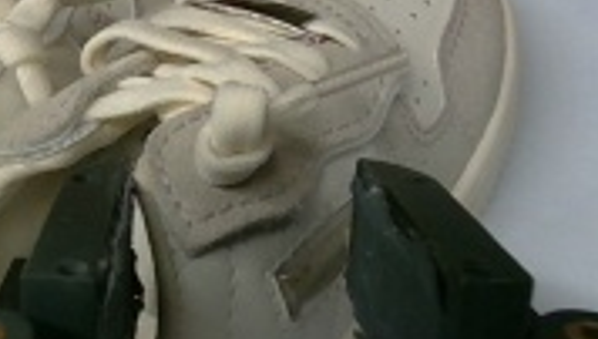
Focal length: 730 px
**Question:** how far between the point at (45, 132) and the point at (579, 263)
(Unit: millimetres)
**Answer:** 105 mm

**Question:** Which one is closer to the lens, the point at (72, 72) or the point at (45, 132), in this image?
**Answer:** the point at (45, 132)

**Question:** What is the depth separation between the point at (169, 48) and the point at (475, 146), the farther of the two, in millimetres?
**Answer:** 28 mm

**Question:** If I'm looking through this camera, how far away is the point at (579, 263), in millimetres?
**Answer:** 149 mm

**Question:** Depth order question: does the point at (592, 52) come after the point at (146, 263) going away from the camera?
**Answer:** yes

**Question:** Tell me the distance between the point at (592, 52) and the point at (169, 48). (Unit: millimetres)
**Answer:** 110 mm

